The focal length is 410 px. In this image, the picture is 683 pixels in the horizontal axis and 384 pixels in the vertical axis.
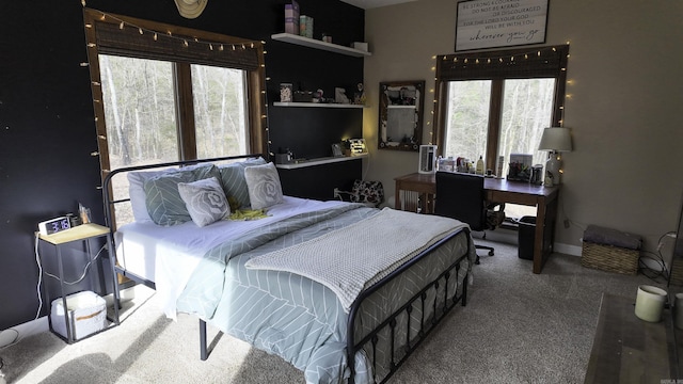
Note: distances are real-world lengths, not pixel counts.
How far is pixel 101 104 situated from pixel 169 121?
59 cm

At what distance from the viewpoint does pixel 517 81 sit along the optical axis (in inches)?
172

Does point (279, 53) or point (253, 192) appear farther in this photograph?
point (279, 53)

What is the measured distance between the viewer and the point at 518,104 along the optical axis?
4.40 m

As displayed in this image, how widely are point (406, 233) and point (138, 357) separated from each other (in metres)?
1.78

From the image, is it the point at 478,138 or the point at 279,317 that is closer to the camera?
the point at 279,317

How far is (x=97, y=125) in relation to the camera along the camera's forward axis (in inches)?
112

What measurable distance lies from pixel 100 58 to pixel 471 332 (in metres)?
3.16

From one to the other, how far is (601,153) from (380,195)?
8.06 ft

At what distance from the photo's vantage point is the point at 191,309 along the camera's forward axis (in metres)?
2.34

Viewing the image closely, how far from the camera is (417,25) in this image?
15.9ft

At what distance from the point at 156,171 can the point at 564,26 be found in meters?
3.94

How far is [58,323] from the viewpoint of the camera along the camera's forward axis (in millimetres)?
2627

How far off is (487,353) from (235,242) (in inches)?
65.0

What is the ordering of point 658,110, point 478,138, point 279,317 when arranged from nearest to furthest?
1. point 279,317
2. point 658,110
3. point 478,138

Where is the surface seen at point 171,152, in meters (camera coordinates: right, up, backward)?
(-1.42, 0.33, -3.42)

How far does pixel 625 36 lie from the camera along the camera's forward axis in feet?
12.1

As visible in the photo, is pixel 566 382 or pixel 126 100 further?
pixel 126 100

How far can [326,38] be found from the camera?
4547mm

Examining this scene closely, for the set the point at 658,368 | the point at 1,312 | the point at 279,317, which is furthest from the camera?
the point at 1,312

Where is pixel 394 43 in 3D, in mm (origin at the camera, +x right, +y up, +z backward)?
(650, 1833, -5066)

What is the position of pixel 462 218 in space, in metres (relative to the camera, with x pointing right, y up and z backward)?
(1.12, -0.24, -3.80)

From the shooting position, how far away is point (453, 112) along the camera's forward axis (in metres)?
4.84
